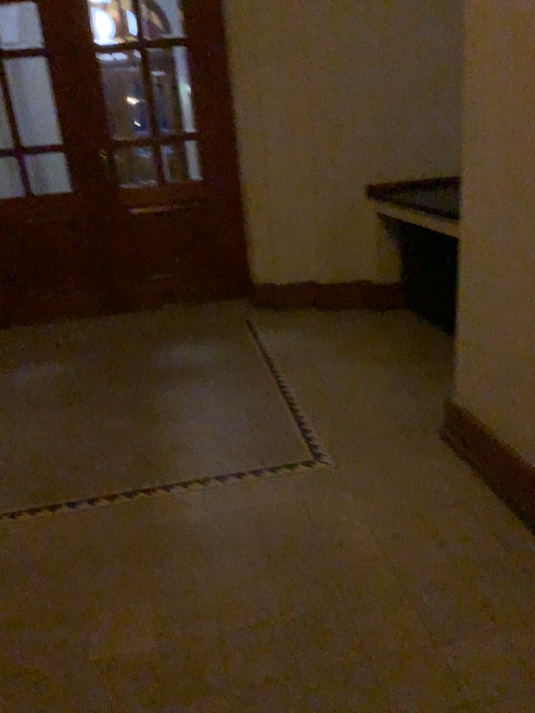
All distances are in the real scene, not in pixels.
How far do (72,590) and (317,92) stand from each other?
12.4 ft

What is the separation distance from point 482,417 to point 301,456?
0.82 meters

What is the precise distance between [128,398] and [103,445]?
22.4 inches

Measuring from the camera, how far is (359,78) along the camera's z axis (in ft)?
14.2

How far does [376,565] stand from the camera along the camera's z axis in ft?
6.68

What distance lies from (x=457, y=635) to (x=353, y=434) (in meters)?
1.25

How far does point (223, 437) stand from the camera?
119 inches

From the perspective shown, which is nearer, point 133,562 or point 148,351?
point 133,562

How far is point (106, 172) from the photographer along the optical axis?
492 cm

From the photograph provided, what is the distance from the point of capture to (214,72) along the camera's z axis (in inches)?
193

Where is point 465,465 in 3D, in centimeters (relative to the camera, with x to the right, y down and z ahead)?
(86, 50, 256)

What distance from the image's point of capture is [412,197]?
437cm

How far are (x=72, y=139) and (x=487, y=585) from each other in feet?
14.4

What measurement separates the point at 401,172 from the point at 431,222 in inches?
30.7

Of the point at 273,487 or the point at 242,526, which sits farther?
the point at 273,487

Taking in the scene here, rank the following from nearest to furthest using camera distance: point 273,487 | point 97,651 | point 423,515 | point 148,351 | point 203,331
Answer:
point 97,651 < point 423,515 < point 273,487 < point 148,351 < point 203,331

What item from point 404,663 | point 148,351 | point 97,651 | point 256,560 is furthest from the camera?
point 148,351

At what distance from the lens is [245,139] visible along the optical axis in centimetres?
472

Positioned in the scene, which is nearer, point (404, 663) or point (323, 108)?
point (404, 663)

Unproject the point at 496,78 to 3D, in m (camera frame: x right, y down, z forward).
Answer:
(0.79, -0.93, 2.05)

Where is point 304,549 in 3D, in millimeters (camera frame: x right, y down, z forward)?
(136, 726, 2156)

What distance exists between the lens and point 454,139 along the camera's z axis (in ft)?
14.8

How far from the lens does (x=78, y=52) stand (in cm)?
460
